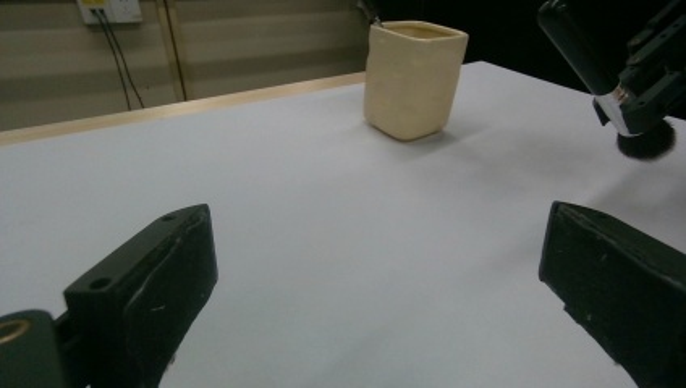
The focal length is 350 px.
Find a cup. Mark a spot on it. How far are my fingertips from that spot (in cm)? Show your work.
Where the fingertips would meet: pixel (373, 217), depth ≈ 11.4 cm
Cup: pixel (418, 49), depth ≈ 32.7 cm
Ahead = object depth - fingertip depth = 32.7 - 11.4 = 21.3 cm
Right of the fingertips ≈ 6.0 cm
Down from the fingertips ≈ -14.3 cm
Distance = √(ahead² + right² + down²) = √(21.3² + 6.0² + (-14.3)²) = 26.3 cm
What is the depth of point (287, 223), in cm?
26.9
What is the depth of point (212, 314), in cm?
20.1
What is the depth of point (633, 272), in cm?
6.6
